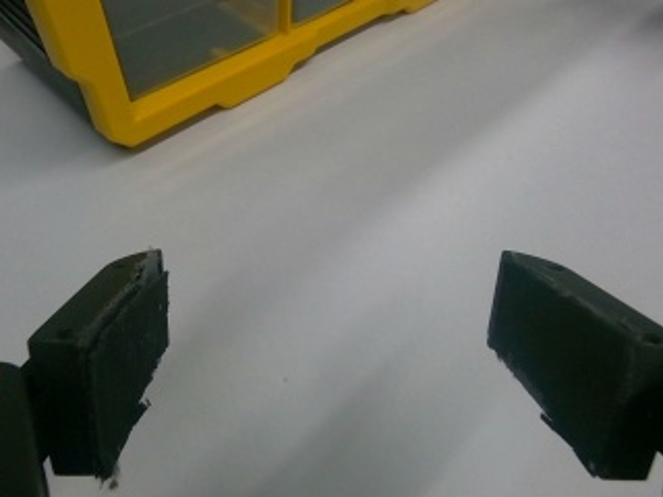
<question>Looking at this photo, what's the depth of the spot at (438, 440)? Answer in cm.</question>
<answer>Approximately 17.6 centimetres.</answer>
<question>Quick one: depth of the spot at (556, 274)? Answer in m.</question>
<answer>Maybe 0.089 metres.</answer>
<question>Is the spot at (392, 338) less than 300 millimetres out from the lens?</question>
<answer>Yep</answer>
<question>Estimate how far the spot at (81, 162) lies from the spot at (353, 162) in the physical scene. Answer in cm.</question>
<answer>The distance is about 15.7 centimetres.</answer>
